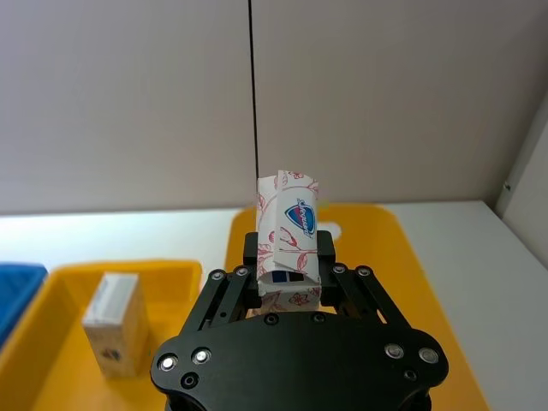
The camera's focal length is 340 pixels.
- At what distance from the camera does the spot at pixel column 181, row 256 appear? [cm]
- 50.5 centimeters
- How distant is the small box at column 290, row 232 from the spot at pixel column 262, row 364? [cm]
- 6.6 centimeters
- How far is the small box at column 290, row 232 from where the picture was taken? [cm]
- 15.8 centimeters
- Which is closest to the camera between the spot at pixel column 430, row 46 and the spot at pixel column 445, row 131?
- The spot at pixel column 430, row 46
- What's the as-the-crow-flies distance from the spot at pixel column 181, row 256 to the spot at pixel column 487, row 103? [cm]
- 49.8 centimeters
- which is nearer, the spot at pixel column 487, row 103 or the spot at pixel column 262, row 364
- The spot at pixel column 262, row 364
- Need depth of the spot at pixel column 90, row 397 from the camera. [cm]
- 33.3 centimeters
